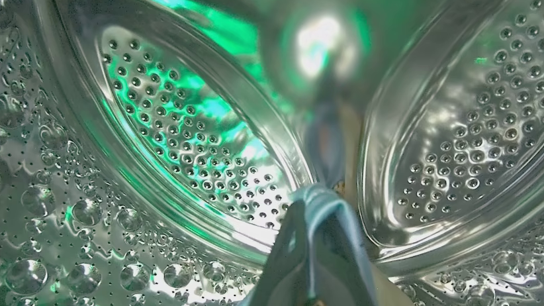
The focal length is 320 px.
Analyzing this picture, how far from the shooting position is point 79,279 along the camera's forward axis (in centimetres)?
23.2

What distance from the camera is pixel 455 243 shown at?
0.831 feet

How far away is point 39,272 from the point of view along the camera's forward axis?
0.707 feet

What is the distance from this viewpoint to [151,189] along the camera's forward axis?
300mm

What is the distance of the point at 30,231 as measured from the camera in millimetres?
223

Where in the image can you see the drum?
[12, 183]
